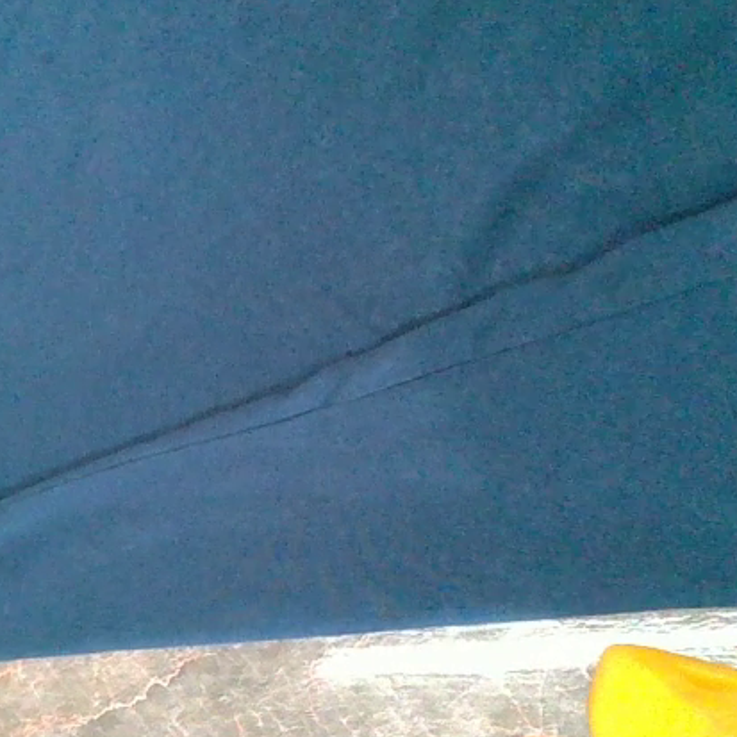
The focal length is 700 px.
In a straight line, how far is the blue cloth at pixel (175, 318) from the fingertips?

Approximately 19.7cm.

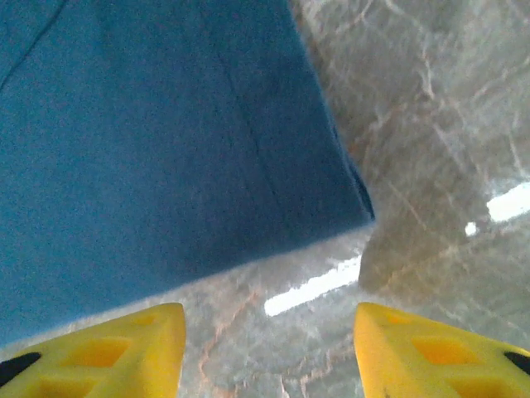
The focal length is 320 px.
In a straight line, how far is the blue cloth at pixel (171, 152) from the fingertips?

Approximately 5.8cm.

